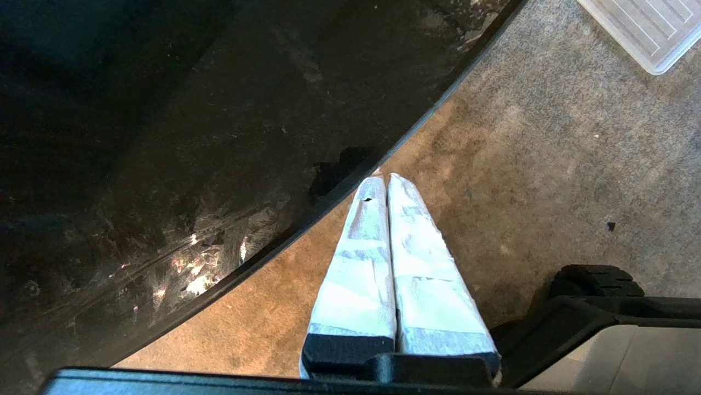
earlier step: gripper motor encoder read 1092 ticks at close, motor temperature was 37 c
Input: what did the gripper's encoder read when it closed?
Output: it read 1092 ticks at close.
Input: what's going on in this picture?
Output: a gripper with white-wrapped fingers points at the edge of a dark, shiny, scuffed surface, with a worn brownish-grey floor below and a clear plastic item in the top right corner.
Input: Seen from the camera, which is farther off, point (562, 304) or point (286, 343)? Answer in a sentence.
Output: Of point (562, 304) and point (286, 343), the one sitting further away is point (286, 343).
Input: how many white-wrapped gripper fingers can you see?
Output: there are two white-wrapped fingers.
Input: Camera-to-point (624, 220) range? Tell me briefly.
Output: From the lens, point (624, 220) is about 55.4 centimetres away.
Input: Work out how far the flat ribbed translucent lid at (645, 27) is from the camera's viewpoint. Answer in a sentence.
Output: Relative to the camera, the flat ribbed translucent lid at (645, 27) sits at a depth of 53.1 centimetres.
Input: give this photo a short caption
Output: gripper at the edge of a dark glossy surface
